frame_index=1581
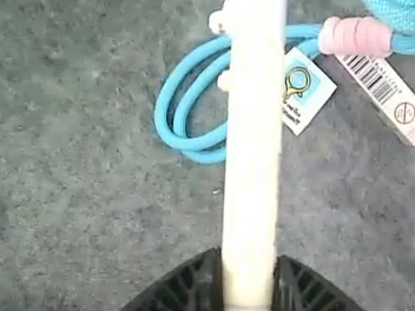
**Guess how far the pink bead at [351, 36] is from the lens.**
0.223 meters

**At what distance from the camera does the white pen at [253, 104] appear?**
0.126 meters

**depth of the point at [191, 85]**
0.245 meters

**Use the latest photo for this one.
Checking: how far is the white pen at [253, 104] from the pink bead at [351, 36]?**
0.116 meters

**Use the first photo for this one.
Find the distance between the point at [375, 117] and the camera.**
0.249 meters

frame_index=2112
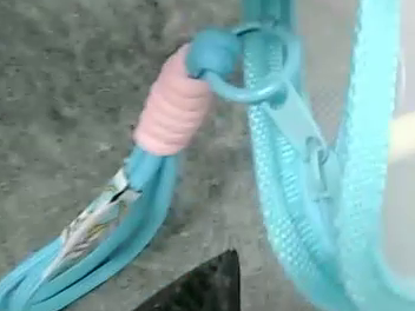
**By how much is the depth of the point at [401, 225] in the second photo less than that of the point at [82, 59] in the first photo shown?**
0.034 meters

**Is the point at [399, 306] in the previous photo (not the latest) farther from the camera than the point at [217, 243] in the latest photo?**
yes

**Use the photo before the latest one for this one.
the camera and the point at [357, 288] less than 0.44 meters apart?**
yes

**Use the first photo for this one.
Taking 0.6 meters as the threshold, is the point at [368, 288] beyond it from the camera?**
no

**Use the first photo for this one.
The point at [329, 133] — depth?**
0.249 meters

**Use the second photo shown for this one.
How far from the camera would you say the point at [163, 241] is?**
0.212 meters

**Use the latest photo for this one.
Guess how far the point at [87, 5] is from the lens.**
0.210 meters

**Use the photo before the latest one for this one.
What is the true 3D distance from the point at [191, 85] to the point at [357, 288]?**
0.128 meters

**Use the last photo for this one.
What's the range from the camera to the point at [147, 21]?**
0.214 meters

